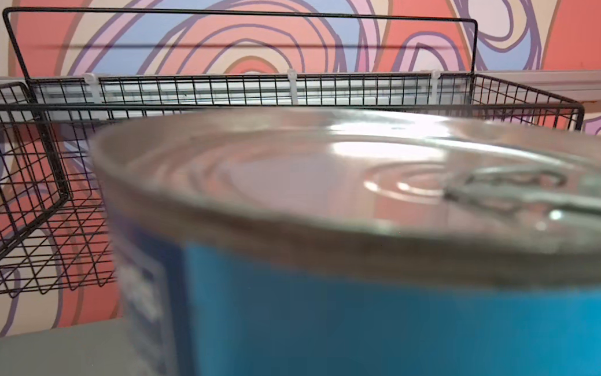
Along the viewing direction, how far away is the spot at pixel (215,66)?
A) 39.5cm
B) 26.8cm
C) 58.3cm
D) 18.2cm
A
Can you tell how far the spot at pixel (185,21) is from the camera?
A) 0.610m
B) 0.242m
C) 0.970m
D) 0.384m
D
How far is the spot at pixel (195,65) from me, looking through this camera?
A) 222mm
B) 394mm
B
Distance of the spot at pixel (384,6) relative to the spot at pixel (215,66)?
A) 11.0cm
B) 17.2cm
B
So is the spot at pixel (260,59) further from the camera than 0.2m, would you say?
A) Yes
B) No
A
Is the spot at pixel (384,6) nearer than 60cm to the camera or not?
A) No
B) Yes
B
